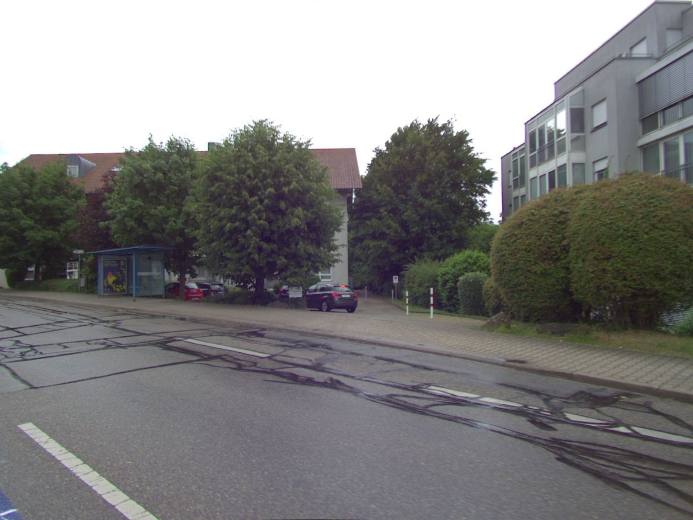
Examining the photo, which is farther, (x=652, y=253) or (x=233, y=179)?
(x=233, y=179)

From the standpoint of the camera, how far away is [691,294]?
8195mm

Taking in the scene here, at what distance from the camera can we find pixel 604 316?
31.0ft

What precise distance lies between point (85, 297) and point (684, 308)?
27785 mm

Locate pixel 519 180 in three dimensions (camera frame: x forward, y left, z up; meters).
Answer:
(32.33, -12.51, 5.60)

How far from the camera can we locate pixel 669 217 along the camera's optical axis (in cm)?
825

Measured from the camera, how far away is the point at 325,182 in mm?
18406

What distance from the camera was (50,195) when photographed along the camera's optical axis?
27306 millimetres

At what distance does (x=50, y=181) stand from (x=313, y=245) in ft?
69.2

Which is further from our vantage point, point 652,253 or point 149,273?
point 149,273

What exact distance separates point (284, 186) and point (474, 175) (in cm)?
1954

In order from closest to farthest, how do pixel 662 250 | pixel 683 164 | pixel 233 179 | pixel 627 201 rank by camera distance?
1. pixel 662 250
2. pixel 627 201
3. pixel 233 179
4. pixel 683 164

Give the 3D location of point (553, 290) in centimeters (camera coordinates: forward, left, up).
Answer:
(969, -445, -65)

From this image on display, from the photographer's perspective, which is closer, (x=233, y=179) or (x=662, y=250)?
(x=662, y=250)

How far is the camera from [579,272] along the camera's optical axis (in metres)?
9.17

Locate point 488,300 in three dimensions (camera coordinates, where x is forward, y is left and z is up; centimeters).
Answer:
(1649, -524, -146)

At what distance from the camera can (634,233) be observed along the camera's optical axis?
830 centimetres

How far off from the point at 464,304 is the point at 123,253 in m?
16.5

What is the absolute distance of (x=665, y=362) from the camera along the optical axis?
735cm

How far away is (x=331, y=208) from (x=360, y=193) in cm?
1893

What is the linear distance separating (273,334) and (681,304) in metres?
8.56

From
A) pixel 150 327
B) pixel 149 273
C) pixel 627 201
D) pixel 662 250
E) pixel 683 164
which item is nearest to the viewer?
pixel 662 250

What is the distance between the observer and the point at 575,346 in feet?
28.6
